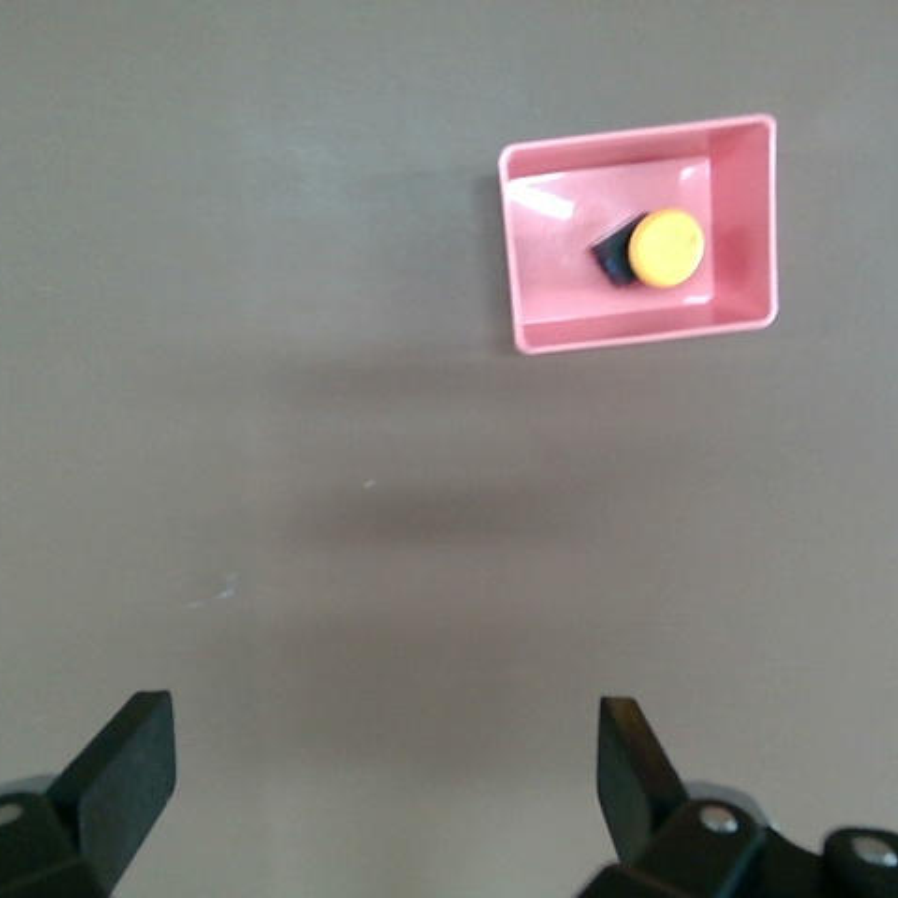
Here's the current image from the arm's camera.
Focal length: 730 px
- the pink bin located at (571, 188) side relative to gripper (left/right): right
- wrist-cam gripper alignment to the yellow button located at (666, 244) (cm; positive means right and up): (+13.0, +14.2)
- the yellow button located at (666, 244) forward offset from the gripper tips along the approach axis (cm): 22.5
